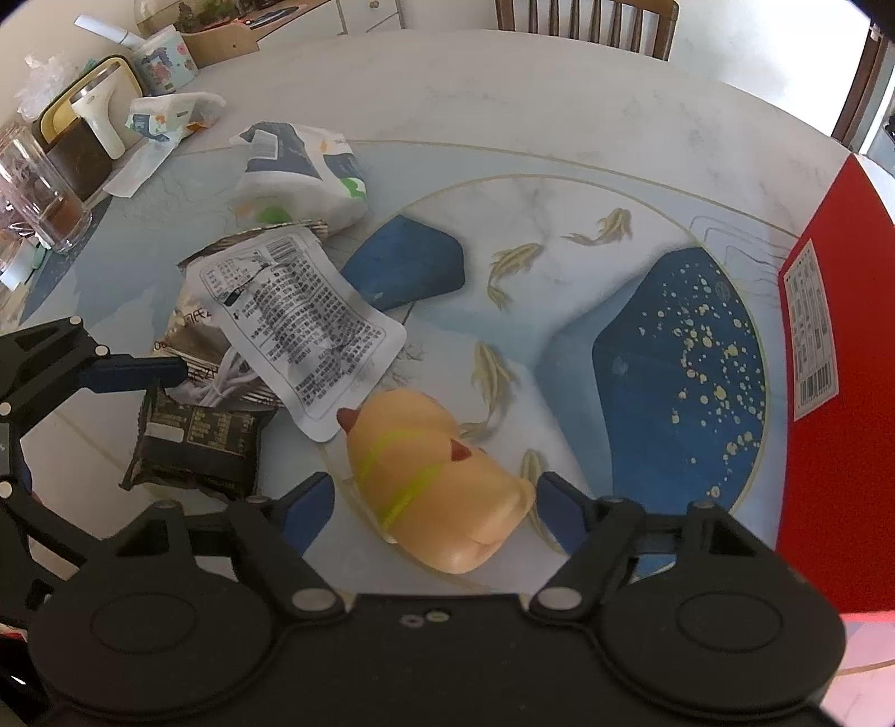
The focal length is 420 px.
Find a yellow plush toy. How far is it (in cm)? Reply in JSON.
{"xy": [436, 493], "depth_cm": 11.6}
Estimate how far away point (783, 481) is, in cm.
15.1
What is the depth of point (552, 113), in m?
0.29
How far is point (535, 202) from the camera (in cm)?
24.0
